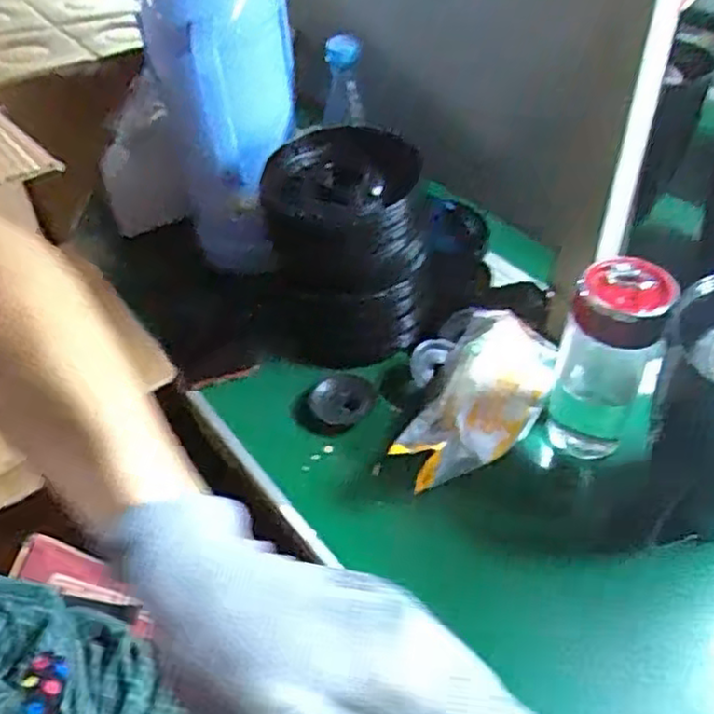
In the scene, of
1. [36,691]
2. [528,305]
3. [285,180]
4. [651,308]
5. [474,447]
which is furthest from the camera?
[528,305]

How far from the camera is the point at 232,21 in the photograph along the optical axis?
604mm

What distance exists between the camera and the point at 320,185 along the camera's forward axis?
0.63 metres

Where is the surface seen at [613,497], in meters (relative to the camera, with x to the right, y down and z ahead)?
(0.208, 0.113, 0.573)

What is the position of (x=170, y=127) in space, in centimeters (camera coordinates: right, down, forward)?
(-19.0, -23.3, 71.3)

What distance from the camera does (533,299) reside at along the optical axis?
0.76 metres

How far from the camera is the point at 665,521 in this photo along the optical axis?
0.55 m

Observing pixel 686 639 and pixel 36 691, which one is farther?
pixel 686 639

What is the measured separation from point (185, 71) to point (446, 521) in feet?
1.51

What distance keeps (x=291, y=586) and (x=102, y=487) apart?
80 mm

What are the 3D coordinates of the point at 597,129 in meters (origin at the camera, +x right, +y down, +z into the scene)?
(0.282, -0.267, 0.828)

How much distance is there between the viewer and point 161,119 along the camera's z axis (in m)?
0.71

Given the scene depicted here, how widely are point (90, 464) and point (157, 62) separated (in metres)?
0.51

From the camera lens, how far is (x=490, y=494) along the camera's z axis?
0.60 metres

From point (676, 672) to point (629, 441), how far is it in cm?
17.6

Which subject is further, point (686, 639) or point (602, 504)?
point (602, 504)

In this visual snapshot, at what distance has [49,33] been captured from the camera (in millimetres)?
721

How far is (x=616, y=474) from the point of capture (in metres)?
0.58

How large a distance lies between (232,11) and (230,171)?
149 mm

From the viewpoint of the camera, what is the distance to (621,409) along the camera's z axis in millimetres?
583

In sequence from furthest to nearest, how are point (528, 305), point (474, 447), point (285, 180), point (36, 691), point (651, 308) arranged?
point (528, 305) > point (285, 180) > point (474, 447) > point (651, 308) > point (36, 691)

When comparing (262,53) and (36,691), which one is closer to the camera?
(36,691)

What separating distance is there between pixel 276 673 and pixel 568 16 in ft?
2.06
